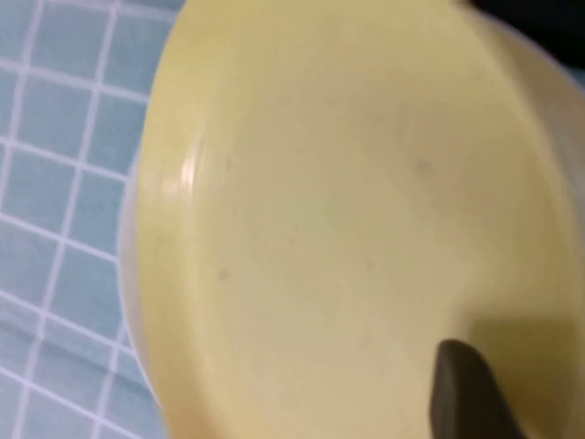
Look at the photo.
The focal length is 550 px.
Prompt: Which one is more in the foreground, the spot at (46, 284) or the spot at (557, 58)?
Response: The spot at (557, 58)

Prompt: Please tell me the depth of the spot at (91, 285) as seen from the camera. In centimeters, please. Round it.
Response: Approx. 30 cm

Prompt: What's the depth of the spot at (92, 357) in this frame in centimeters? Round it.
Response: Approx. 30 cm

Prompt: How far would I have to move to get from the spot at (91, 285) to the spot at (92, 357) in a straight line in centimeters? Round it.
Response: Approx. 4 cm

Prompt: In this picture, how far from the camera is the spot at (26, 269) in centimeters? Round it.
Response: Approx. 31 cm

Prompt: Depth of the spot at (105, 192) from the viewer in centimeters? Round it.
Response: Approx. 29 cm

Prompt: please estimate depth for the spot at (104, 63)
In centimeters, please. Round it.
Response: Approx. 29 cm

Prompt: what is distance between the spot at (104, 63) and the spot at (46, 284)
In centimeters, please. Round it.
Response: Approx. 12 cm

